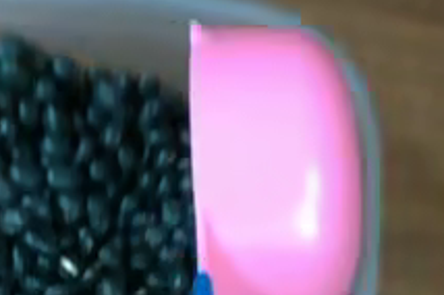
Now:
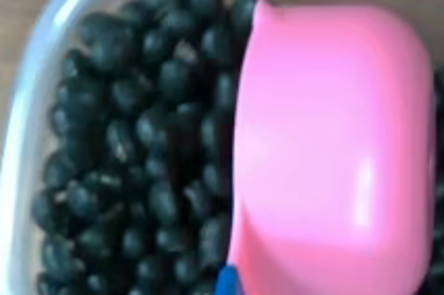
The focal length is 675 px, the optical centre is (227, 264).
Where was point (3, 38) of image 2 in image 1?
out of view
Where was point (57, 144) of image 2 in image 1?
out of view
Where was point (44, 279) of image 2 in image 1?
out of view
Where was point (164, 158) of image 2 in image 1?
out of view
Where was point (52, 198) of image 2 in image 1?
out of view
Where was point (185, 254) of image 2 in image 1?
out of view
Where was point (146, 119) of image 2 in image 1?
out of view
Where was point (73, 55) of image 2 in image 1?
out of view
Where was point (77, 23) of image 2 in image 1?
out of view
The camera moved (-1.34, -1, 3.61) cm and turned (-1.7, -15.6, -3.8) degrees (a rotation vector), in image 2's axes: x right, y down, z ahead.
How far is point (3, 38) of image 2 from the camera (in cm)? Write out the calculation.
Match in image 1: out of view, so can't triangulate
Estimated depth ≈ 23.4 cm
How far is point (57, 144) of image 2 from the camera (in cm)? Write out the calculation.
Match in image 1: out of view, so can't triangulate
Estimated depth ≈ 15.4 cm
